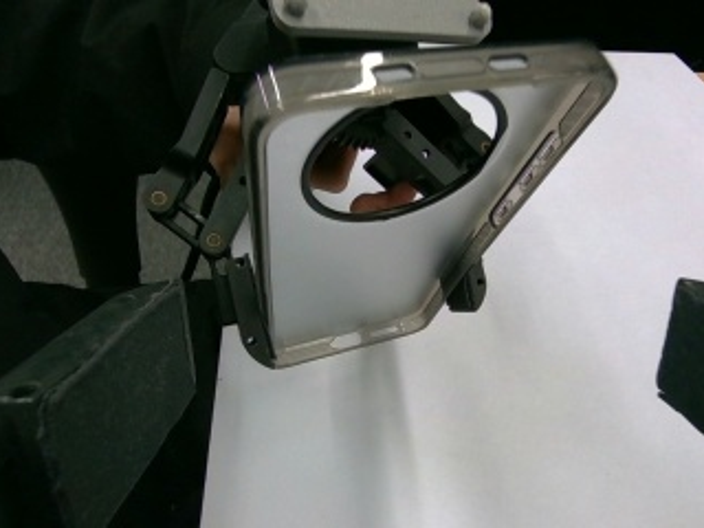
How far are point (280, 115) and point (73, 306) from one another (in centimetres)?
33.5

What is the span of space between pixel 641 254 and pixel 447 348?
17.5 cm

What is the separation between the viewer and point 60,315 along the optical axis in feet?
1.068

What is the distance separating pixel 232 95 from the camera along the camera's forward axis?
0.171 meters

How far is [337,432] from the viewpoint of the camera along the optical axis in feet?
0.794

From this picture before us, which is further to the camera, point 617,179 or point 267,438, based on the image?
point 617,179

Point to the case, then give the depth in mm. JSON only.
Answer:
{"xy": [357, 265], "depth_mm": 164}

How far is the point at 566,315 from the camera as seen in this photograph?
29.6 centimetres

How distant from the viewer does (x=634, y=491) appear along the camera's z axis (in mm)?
227

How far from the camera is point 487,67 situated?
0.302ft

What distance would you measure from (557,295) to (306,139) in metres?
0.258

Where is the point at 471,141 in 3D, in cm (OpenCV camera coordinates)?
(4.7, -4.8, 18.5)

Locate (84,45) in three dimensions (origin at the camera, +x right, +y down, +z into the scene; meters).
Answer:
(-0.136, -0.112, 0.252)

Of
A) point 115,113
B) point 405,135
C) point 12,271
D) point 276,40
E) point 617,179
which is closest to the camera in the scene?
point 276,40

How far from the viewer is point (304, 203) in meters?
0.122

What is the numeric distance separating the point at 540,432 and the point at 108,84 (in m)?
0.293

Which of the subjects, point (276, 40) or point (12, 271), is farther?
point (12, 271)

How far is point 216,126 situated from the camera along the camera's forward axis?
16.9cm
